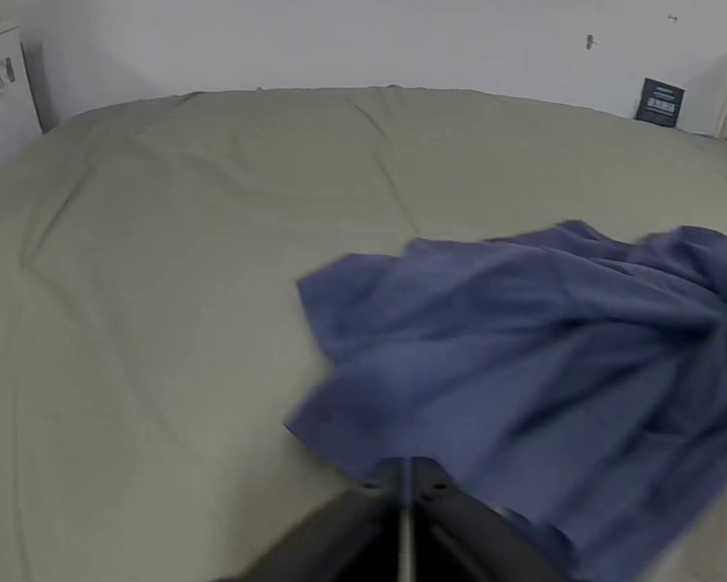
What is the depth value of pixel x=326, y=397?
Options: 5.7 centimetres | 11.2 centimetres | 21.9 centimetres
21.9 centimetres
How far back from the lens is pixel x=545, y=197?
Options: 23.8 centimetres | 43.3 centimetres
43.3 centimetres
Say which is more distant from the camera: pixel x=313, y=78 or pixel x=214, y=315.
Options: pixel x=214, y=315 | pixel x=313, y=78
pixel x=313, y=78
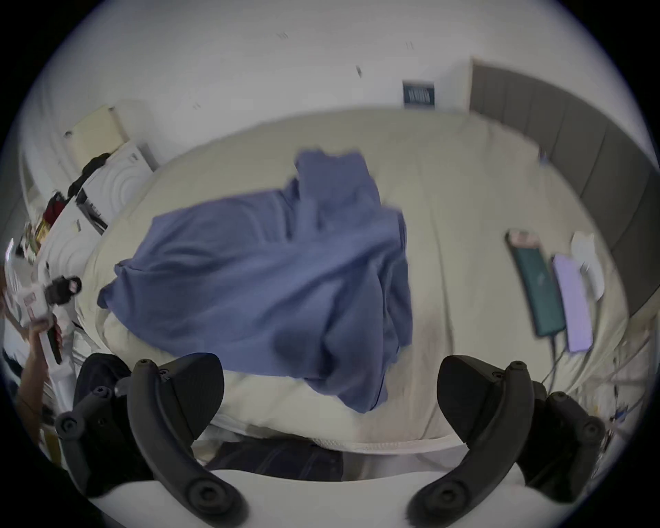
What is the depth value of pixel x=401, y=419?
Options: 24.7 centimetres | 14.3 centimetres
14.3 centimetres
How far back from the lens is pixel x=387, y=122?
Options: 59.0 centimetres | 28.8 centimetres
59.0 centimetres
Say which is more distant from the camera: pixel x=280, y=101 or pixel x=477, y=216.
Options: pixel x=477, y=216 | pixel x=280, y=101
pixel x=280, y=101
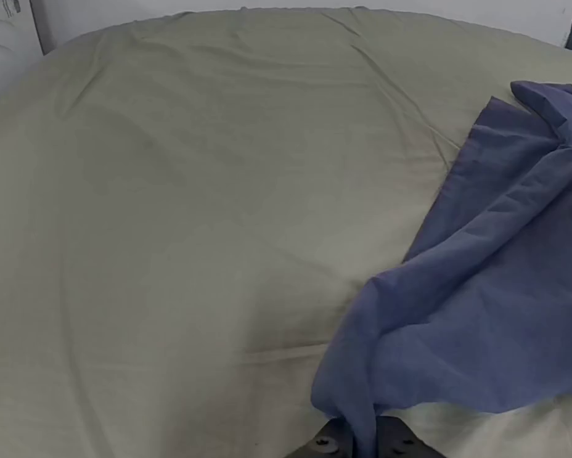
What is the depth value of pixel x=172, y=94?
Options: 81.5 centimetres | 23.2 centimetres | 43.4 centimetres | 12.3 centimetres
43.4 centimetres
How far back from the lens is pixel x=522, y=211?
Options: 73.7 centimetres | 20.8 centimetres | 39.2 centimetres | 11.0 centimetres
20.8 centimetres
Say which is more distant from the camera: pixel x=73, y=229 or pixel x=507, y=388.
Options: pixel x=73, y=229 | pixel x=507, y=388
pixel x=73, y=229
